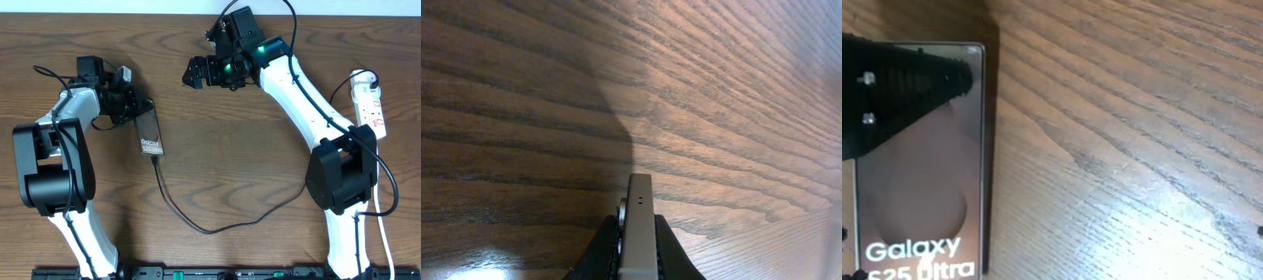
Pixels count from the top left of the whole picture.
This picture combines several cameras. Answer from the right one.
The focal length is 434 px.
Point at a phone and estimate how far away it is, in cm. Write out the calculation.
Pixel: (926, 173)
Edges: (854, 170), (986, 170)
Apparent size = 986 - 854 = 132 px
True size ~ 7.8 cm
Depth = focal length * true size / apparent size = 434 * 7.8 / 132 = 25.6 cm
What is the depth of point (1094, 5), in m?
0.24
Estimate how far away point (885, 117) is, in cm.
23.2
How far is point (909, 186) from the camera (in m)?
0.26
